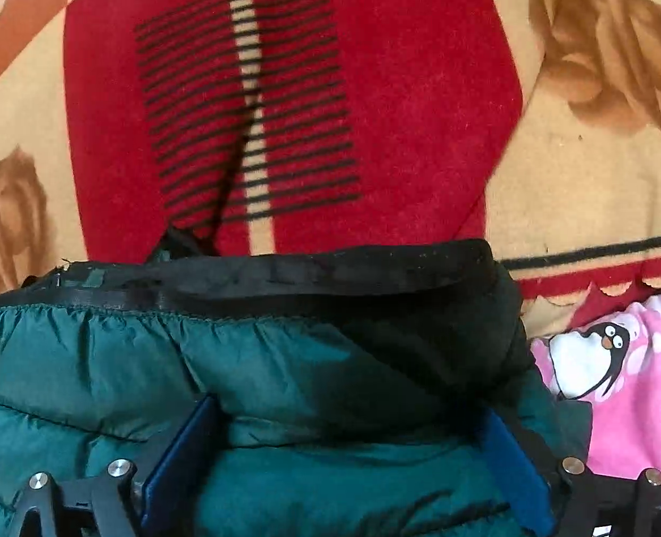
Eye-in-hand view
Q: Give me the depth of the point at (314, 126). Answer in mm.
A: 142 mm
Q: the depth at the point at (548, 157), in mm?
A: 131 mm
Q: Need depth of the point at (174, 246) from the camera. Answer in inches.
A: 5.7 in
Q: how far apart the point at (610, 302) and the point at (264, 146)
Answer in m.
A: 0.195 m
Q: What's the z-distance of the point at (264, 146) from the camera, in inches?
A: 5.8 in
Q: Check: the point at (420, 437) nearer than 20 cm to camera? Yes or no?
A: yes
